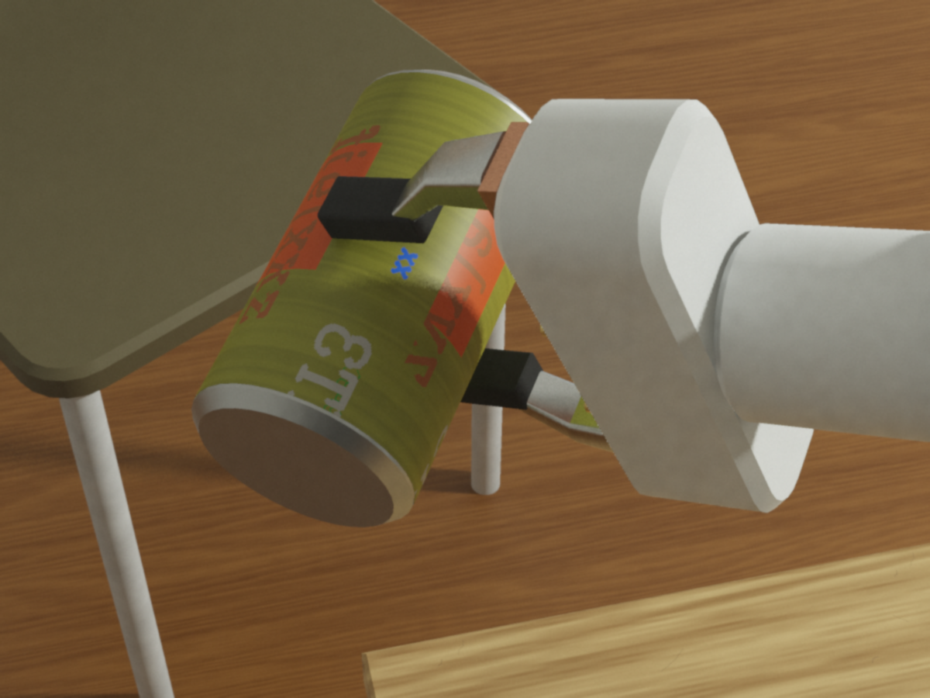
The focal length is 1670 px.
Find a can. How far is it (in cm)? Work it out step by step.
Location: (363, 324)
Edge pixels: (281, 239), (483, 350)
Apparent span = sqrt((483 - 281)^2 + (350 - 239)^2) = 230 px
Real span: about 6.4 cm
Depth = focal length * real span / apparent span = 1670 * 6.4 / 230 = 46.5 cm
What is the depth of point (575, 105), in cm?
40.1
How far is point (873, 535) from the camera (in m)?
1.593
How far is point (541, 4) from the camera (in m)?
2.158
